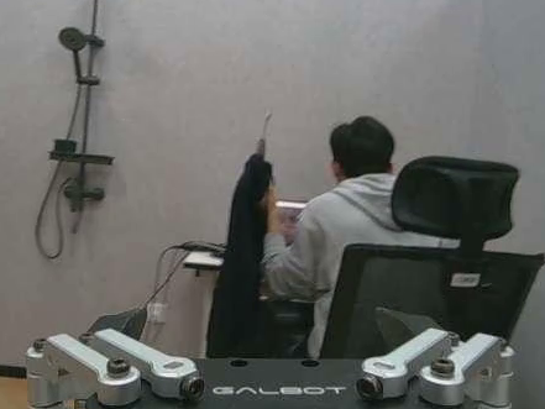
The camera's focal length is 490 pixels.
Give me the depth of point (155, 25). about 7 feet
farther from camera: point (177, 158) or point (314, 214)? point (177, 158)
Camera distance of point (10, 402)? about 7 feet
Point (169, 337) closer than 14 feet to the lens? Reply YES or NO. YES
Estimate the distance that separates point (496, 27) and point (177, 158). about 5 feet
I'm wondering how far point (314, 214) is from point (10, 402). about 6 feet
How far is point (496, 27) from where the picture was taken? about 7 feet
